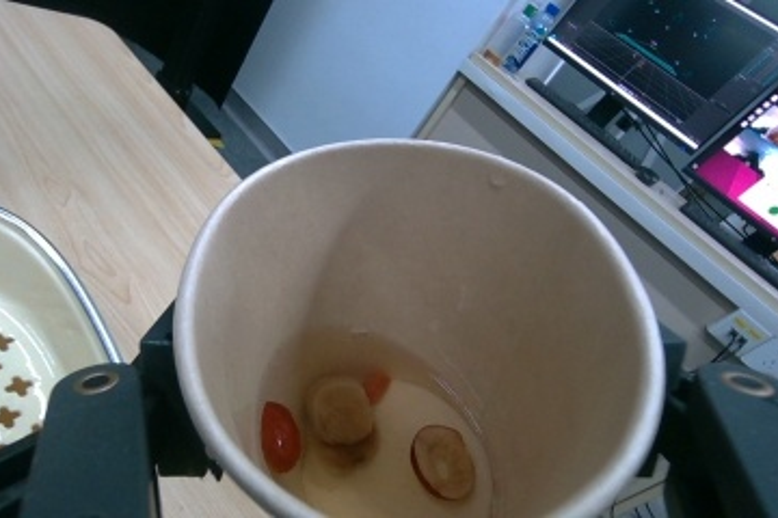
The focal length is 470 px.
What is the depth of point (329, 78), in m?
1.592
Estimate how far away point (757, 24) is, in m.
1.314
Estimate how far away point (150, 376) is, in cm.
7.2
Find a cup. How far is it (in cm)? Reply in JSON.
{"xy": [433, 268], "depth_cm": 11.5}
